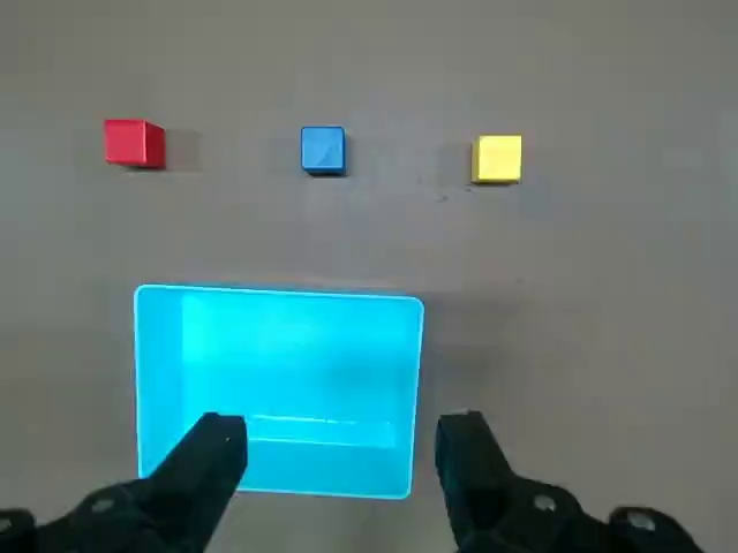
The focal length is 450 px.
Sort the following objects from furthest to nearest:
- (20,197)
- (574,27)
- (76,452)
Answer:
(76,452) > (20,197) > (574,27)

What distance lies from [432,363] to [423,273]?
0.123m

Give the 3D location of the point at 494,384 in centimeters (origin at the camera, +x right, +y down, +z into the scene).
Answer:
(16.5, 14.0, 60.5)

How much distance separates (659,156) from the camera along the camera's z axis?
560 millimetres

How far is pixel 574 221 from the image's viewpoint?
573 millimetres

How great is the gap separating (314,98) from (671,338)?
565 millimetres

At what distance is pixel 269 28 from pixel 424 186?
0.890 ft

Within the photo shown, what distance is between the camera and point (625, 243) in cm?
57.6

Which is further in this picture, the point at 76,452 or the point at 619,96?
the point at 76,452

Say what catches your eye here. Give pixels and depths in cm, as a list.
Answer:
- red block (135,143): 51.8 cm

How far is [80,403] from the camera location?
0.614 m

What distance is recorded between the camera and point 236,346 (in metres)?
0.600

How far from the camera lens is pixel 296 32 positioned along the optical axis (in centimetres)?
54.2

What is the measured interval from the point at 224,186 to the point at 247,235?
0.069 meters

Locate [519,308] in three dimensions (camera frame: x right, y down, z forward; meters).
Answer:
(0.194, 0.036, 0.589)

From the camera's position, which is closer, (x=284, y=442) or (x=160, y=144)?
(x=160, y=144)

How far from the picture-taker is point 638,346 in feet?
1.954

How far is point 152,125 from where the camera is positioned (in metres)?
0.532
